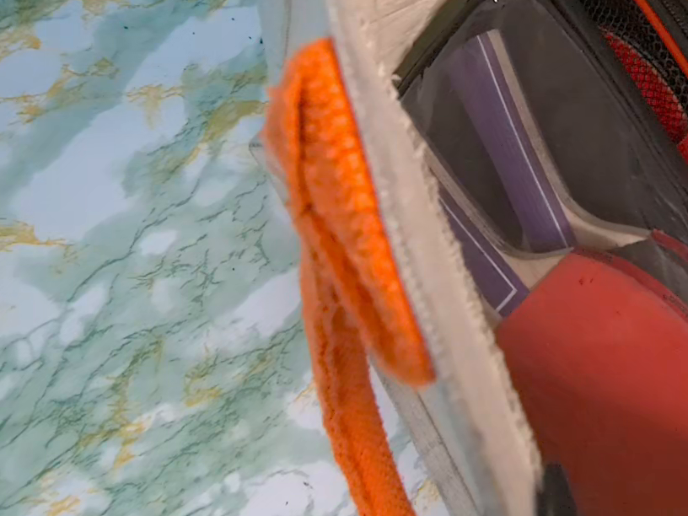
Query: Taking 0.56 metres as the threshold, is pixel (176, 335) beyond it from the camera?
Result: no
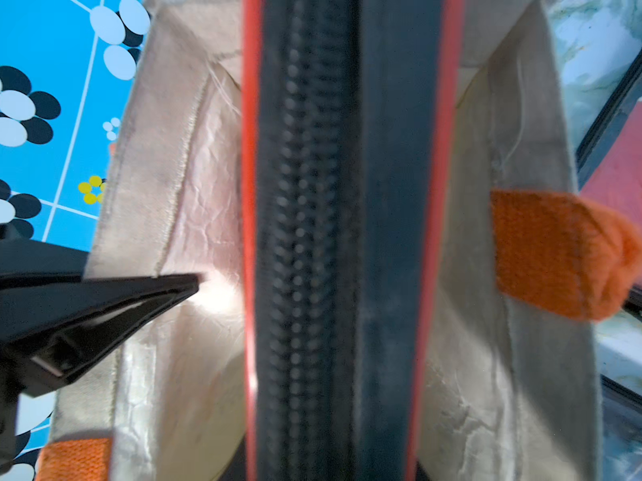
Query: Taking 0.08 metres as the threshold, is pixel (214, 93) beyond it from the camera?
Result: yes
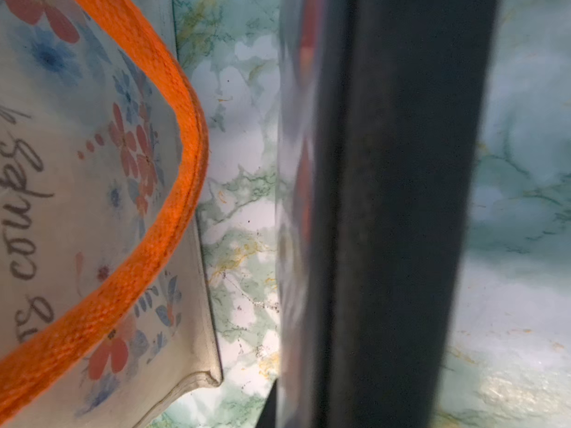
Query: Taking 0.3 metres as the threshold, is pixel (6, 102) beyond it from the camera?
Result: no
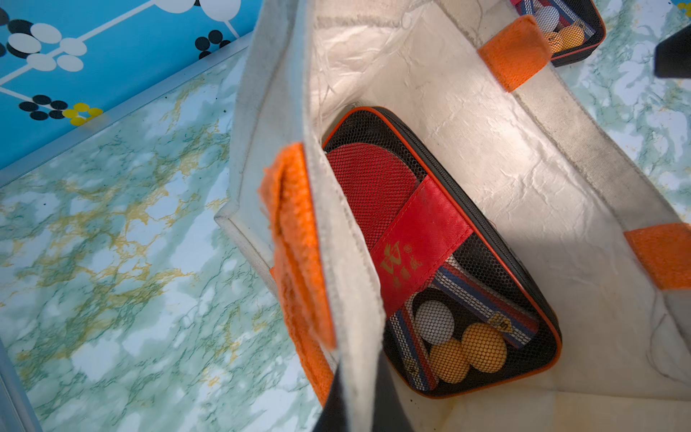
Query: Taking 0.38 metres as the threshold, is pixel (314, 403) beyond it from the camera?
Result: no
